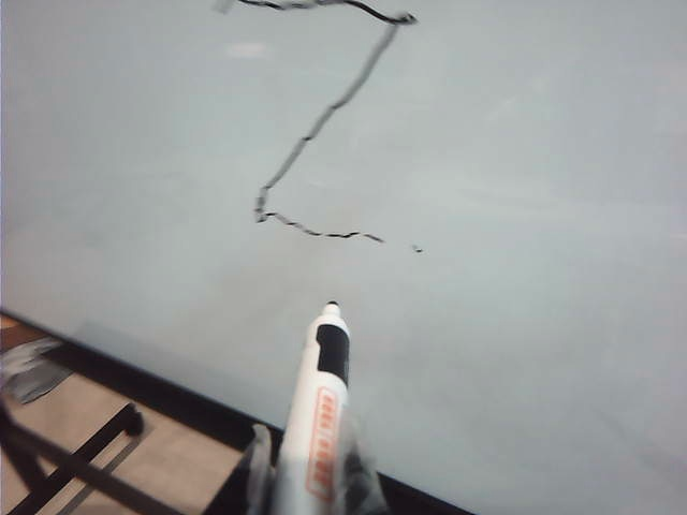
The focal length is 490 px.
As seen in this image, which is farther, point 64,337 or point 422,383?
point 64,337

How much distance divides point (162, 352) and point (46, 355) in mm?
183

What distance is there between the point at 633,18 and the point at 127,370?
0.570 meters

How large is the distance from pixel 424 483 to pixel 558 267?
23.2cm

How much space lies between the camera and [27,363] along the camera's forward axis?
1408 mm

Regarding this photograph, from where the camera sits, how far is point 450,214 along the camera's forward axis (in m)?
0.290

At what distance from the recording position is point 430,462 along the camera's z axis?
0.390 meters

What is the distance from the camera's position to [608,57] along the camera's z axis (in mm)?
229

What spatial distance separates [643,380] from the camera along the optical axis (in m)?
0.272

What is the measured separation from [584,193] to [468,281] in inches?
3.23

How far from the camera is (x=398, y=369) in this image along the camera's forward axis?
0.360 metres

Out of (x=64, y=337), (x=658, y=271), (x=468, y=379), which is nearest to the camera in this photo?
(x=658, y=271)

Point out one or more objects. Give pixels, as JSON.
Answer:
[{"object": "pen", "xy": [313, 430]}]

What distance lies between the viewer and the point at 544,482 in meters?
0.343

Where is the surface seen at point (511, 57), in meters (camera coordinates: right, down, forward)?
(0.081, -0.100, 0.246)

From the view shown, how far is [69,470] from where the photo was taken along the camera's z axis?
0.874m

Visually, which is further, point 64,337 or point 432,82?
point 64,337

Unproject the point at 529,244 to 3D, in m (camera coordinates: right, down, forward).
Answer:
(0.101, -0.007, 0.274)
